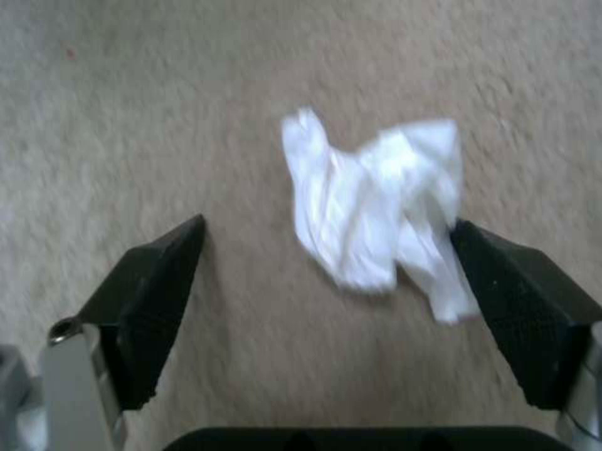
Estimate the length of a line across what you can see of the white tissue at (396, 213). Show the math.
Real size ≈ 6.5 cm
Edges: (295, 225), (459, 206)
Size in the image = sqrt((459 - 295)^2 + (225 - 206)^2) = 165 px
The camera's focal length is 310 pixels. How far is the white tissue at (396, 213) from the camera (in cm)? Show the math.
Depth = focal length * real size / size in the image = 310 * 6.5 / 165 = 12.2 cm
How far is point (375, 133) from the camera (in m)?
0.129
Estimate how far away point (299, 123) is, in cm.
12.6
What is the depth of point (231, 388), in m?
0.109
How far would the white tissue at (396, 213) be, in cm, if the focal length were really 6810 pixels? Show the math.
Depth = focal length * real size / size in the image = 6810 * 6.5 / 165 = 268.3 cm
